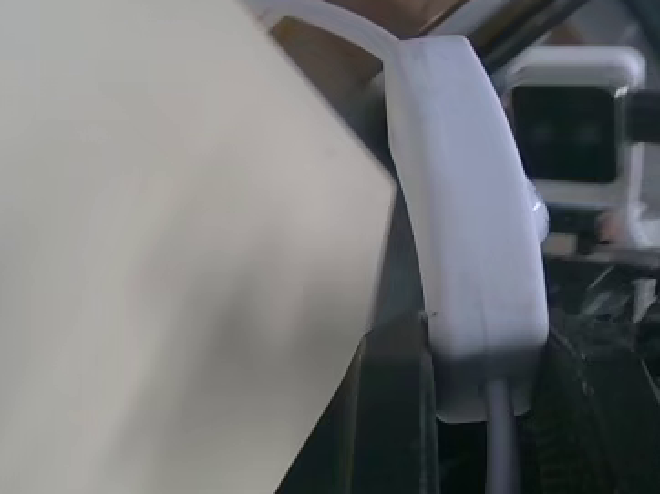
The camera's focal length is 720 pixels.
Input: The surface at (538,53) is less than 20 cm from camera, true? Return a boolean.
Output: false
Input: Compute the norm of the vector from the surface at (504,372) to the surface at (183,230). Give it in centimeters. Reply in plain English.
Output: About 26.8 cm.
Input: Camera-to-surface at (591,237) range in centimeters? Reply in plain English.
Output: About 24.1 cm.
